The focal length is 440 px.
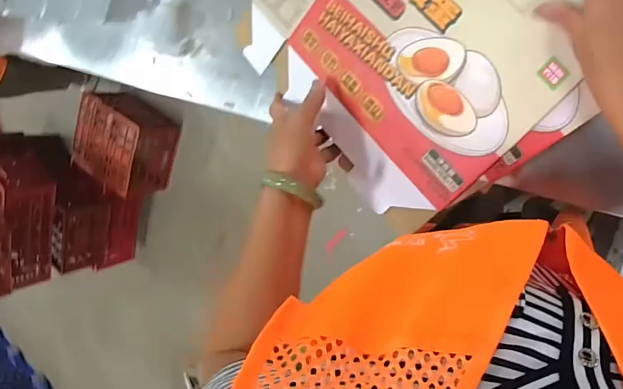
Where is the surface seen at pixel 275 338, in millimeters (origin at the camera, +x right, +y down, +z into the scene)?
(-21, 79, 231)

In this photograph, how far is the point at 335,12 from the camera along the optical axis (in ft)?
1.57

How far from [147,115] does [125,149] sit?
190 mm

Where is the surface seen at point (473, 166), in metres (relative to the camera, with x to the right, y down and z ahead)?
(0.169, -0.028, 0.439)

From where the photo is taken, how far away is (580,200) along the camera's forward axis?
19.07 inches

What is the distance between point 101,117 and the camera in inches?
65.98

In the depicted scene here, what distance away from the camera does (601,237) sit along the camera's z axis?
1.01 m

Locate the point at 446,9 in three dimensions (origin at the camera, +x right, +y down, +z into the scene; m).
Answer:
(0.134, -0.187, 0.401)

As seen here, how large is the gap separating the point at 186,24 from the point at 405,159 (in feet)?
1.61

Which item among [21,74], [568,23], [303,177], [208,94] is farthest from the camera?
[21,74]

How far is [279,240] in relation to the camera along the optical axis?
443 millimetres

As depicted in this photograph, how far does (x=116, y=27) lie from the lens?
2.711 feet

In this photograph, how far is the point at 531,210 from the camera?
1.03m

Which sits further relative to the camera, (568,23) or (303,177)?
(303,177)

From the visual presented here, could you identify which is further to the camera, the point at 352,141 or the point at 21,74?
the point at 21,74

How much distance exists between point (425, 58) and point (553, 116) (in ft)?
0.48

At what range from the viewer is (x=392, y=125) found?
0.47 m

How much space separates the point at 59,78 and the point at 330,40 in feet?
6.16

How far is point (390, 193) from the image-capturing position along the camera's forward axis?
0.50m

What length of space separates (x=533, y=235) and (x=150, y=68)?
0.76 meters

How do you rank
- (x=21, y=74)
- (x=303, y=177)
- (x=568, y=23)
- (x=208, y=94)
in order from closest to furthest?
(x=568, y=23)
(x=303, y=177)
(x=208, y=94)
(x=21, y=74)

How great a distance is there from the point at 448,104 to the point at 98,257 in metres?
1.86
